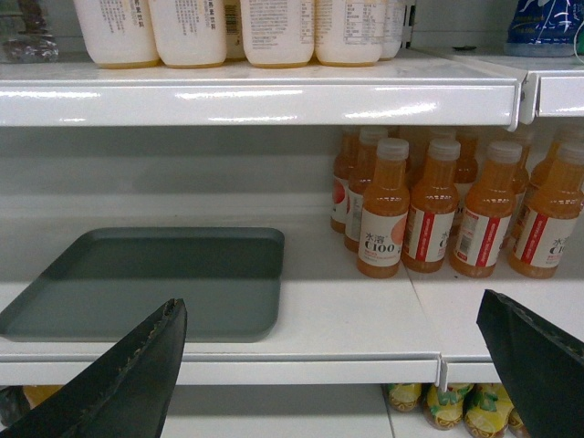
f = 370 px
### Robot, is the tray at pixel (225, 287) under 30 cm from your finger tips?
no

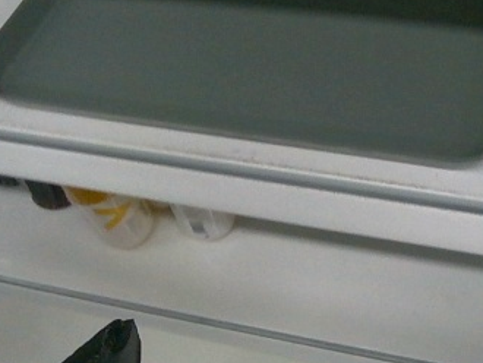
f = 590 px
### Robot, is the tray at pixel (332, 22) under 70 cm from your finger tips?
yes

